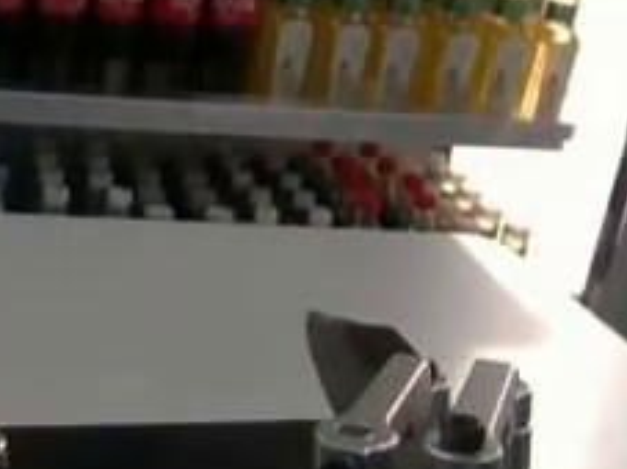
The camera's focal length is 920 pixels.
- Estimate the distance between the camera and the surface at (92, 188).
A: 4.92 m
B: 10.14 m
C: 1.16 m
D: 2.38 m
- C
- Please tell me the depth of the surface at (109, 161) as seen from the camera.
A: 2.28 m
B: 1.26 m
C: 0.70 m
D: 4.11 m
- B
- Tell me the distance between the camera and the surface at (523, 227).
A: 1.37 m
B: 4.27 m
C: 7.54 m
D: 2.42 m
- A
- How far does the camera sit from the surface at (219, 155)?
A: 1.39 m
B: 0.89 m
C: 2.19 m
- A
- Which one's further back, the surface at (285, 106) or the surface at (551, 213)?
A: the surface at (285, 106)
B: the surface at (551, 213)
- B
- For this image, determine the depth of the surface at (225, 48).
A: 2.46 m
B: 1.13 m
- B
